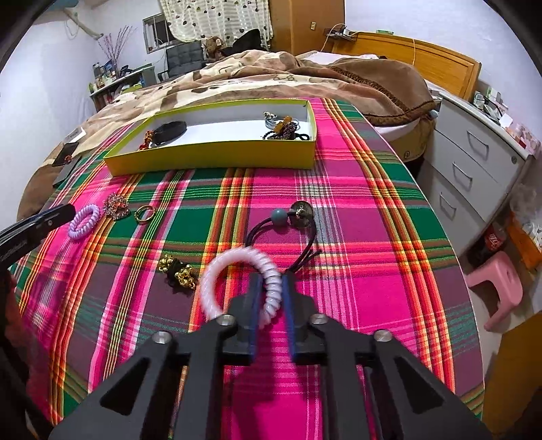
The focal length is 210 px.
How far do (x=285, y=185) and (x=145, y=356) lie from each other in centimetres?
17.2

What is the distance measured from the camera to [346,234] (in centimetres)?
15.2

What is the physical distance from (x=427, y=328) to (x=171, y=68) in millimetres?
2839

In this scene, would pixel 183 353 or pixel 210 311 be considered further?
pixel 210 311

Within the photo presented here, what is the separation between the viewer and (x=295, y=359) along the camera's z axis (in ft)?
0.212

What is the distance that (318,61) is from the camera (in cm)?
111.7

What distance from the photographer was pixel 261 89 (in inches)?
25.16

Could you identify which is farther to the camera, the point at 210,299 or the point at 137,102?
the point at 137,102

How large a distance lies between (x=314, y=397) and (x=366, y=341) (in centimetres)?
5.2

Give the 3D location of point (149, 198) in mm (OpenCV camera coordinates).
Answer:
(-128, -30, 194)

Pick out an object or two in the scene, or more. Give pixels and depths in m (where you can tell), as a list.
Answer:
- plaid cloth (356, 210): 0.168 m
- black band (170, 130)
- gold ring (145, 214)
- brooch (116, 206): 0.187 m
- gold clip (180, 275): 0.125 m
- white coil tie (236, 281)

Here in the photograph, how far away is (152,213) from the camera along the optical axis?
0.591ft

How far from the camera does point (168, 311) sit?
118 mm

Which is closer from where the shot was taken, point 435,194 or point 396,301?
point 396,301

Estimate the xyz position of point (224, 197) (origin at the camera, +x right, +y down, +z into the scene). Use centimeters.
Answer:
(-4.1, -2.7, 18.5)

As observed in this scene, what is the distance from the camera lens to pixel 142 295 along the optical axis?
125 mm

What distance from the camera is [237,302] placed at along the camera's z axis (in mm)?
93

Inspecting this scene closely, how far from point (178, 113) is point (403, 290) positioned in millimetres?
400
